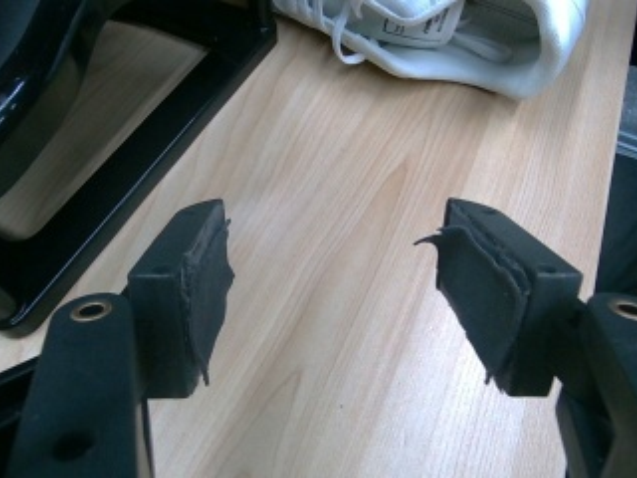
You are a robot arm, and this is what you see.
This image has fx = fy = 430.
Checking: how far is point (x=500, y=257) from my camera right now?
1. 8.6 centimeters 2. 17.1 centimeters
1
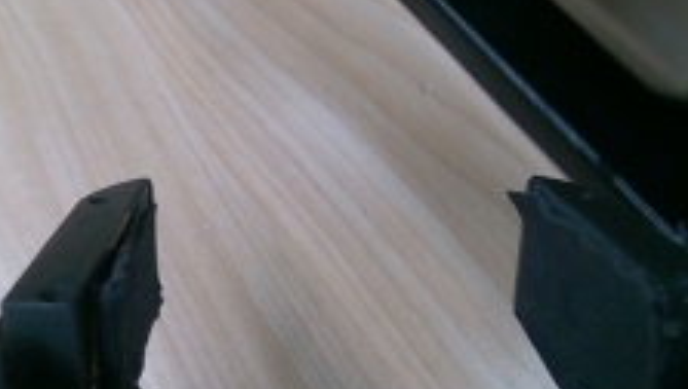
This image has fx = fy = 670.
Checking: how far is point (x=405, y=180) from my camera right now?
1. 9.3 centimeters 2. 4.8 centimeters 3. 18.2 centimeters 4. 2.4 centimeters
3
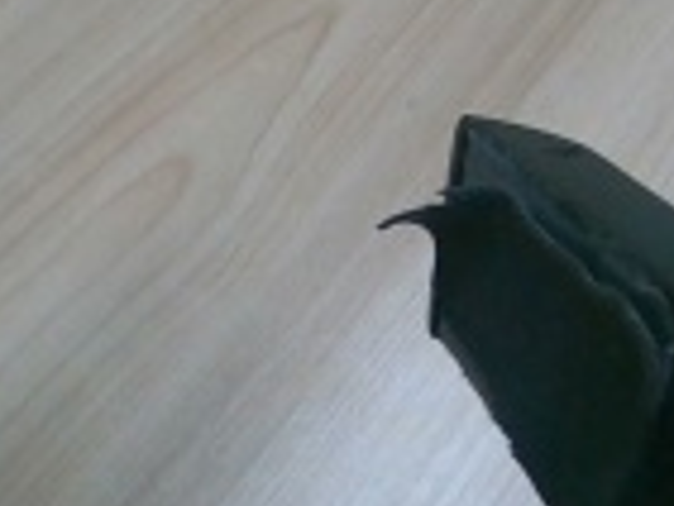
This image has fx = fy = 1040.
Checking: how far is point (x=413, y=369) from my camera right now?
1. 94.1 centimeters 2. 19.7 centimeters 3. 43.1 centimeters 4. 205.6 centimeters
2
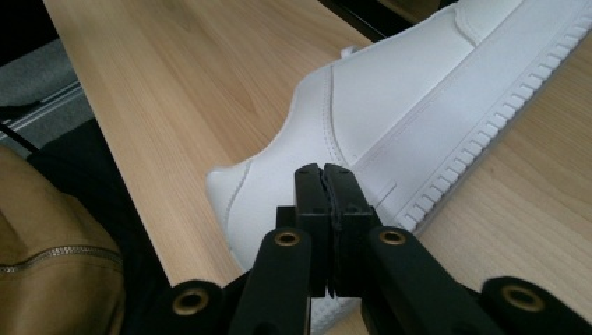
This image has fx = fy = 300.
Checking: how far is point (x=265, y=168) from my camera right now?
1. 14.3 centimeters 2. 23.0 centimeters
1
